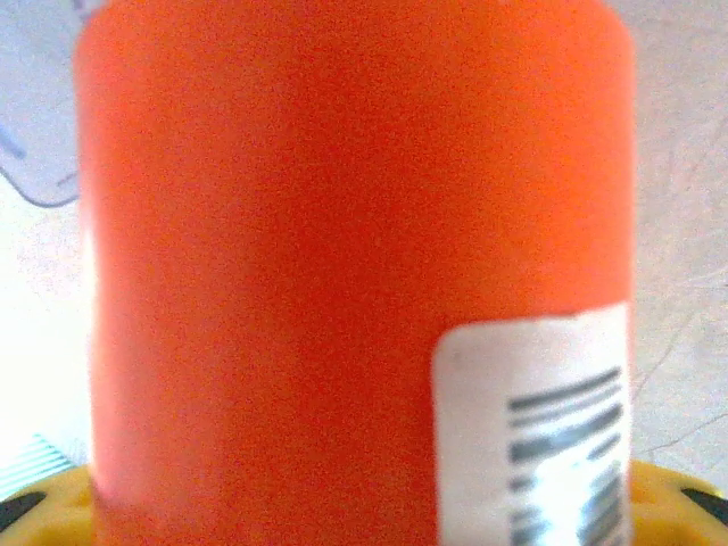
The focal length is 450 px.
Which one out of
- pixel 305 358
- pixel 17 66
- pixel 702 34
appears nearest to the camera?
pixel 305 358

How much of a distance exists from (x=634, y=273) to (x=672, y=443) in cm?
6.8

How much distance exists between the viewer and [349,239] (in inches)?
1.64

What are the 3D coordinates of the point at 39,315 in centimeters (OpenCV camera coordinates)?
(-16.9, 2.2, 23.4)

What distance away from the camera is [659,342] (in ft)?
0.352

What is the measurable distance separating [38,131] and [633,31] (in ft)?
0.505

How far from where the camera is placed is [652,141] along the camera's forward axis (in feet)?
0.257

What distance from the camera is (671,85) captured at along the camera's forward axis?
0.236ft

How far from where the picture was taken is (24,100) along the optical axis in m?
0.127

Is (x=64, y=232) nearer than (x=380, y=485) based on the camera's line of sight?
No

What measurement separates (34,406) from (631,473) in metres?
0.455

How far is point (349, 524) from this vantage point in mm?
42

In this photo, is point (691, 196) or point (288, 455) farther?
point (691, 196)

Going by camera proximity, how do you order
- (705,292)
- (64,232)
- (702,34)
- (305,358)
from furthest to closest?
1. (64,232)
2. (705,292)
3. (702,34)
4. (305,358)

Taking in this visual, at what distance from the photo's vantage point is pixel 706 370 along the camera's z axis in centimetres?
10.8

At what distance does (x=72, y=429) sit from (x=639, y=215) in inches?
17.85

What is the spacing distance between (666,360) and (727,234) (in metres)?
0.039

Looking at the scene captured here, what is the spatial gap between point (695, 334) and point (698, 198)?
0.038 m

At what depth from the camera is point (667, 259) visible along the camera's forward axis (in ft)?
0.302

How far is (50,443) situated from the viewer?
0.466 metres

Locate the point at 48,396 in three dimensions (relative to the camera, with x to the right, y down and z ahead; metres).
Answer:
(-0.238, 0.094, 0.340)

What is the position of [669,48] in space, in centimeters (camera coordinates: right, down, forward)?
(4.8, -3.5, 6.9)

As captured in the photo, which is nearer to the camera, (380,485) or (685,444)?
(380,485)
